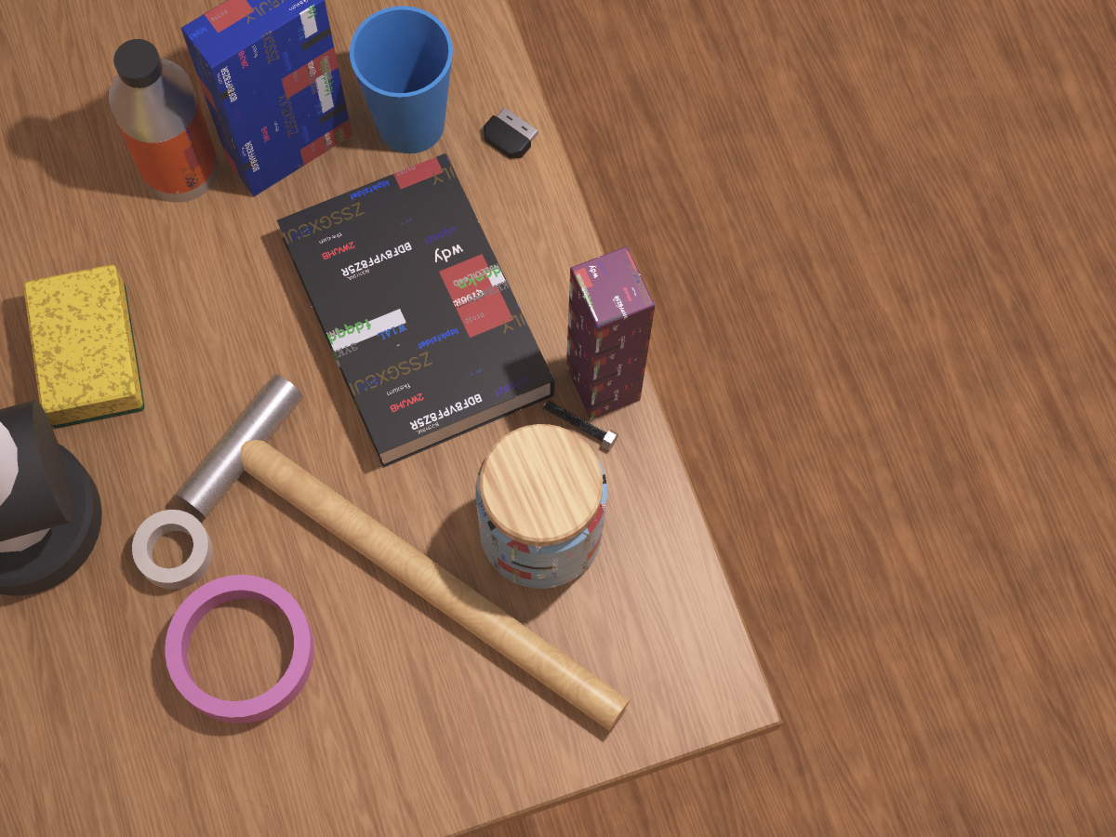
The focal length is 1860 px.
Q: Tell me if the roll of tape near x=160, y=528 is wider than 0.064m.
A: no
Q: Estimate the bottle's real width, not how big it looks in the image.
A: 0.06m
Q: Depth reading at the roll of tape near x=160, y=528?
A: 1.29m
